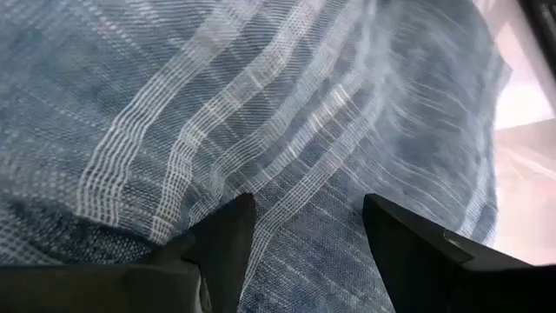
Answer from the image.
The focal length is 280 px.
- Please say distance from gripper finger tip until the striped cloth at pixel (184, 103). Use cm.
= 5.9
